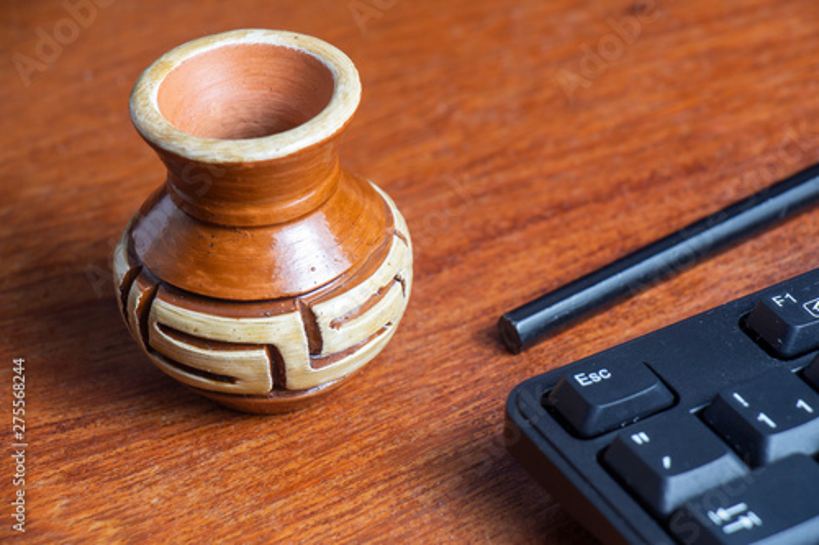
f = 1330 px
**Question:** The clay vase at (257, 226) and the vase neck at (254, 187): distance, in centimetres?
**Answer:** about 1.1 centimetres

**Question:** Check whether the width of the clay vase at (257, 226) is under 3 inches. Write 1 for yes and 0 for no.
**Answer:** 1

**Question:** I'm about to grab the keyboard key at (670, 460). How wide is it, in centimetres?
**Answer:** about 1.6 centimetres

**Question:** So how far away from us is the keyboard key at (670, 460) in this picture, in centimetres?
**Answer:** about 22.6 centimetres

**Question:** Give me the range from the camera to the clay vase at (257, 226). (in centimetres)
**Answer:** about 24.7 centimetres

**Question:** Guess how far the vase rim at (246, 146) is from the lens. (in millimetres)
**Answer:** about 229 millimetres

